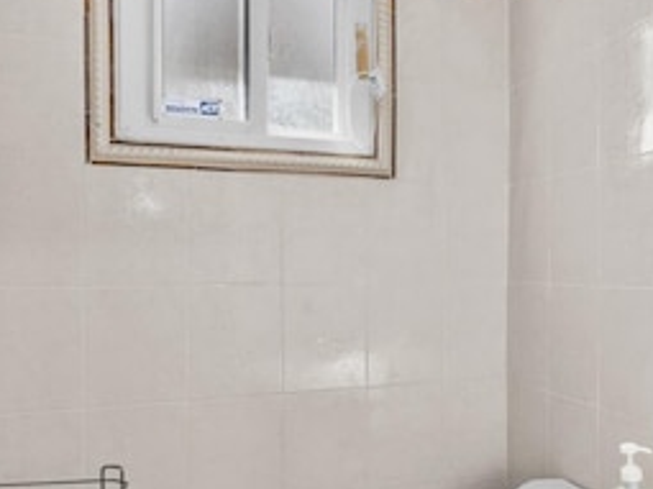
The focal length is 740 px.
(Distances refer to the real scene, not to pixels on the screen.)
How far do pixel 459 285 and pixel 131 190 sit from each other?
2.63 ft

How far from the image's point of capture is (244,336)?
5.63 feet

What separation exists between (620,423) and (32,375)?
47.3 inches

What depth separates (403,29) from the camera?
6.02 feet

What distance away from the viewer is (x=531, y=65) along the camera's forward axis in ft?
5.88

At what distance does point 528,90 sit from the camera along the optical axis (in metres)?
1.80

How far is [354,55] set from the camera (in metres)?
1.83

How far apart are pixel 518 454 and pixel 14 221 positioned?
4.14ft

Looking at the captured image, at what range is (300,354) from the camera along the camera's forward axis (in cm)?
174

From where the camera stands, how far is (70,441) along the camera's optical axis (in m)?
1.62

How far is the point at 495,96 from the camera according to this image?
6.21ft

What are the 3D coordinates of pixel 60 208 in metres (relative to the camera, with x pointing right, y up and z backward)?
(-0.54, 0.07, -1.63)

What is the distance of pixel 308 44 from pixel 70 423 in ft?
3.32

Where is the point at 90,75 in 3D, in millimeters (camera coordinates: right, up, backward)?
(-482, 354, -1663)

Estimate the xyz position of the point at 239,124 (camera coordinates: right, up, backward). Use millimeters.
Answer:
(-189, 276, -1766)

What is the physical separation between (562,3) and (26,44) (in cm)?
116

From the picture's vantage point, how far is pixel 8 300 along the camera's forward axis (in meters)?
1.60

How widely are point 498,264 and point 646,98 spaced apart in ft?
2.14
